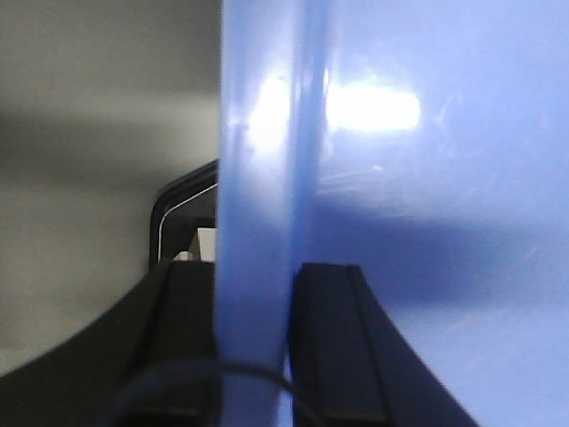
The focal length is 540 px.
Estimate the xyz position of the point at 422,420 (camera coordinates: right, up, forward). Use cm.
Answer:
(1.7, -2.6, 7.0)

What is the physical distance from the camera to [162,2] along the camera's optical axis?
0.941 meters

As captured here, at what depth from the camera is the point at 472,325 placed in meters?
0.155

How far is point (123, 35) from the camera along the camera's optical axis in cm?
91.2

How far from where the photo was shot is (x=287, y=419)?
156 millimetres

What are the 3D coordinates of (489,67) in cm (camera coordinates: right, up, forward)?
(4.8, 3.5, 13.2)

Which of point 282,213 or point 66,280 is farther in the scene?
point 66,280

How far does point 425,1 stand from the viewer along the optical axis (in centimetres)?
12.6

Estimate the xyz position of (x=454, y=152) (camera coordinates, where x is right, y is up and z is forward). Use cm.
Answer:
(4.2, 1.5, 13.7)

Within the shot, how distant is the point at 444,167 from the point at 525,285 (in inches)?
1.66

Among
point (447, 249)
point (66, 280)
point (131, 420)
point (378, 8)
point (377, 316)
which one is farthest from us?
point (66, 280)

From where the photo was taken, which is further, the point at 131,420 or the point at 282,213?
the point at 282,213

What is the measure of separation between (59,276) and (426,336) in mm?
906

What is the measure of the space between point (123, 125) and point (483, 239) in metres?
0.850

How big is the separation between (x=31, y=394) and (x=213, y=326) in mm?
34

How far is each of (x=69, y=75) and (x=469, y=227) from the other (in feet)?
2.943

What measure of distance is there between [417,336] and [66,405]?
11.2 cm

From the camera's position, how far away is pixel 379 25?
127 mm

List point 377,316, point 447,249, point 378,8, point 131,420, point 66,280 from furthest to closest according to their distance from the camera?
point 66,280, point 447,249, point 378,8, point 377,316, point 131,420

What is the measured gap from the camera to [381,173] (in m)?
0.136

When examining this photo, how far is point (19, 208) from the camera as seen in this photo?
2.999ft

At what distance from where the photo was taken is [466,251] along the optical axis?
0.481ft

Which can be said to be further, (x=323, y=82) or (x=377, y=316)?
(x=323, y=82)
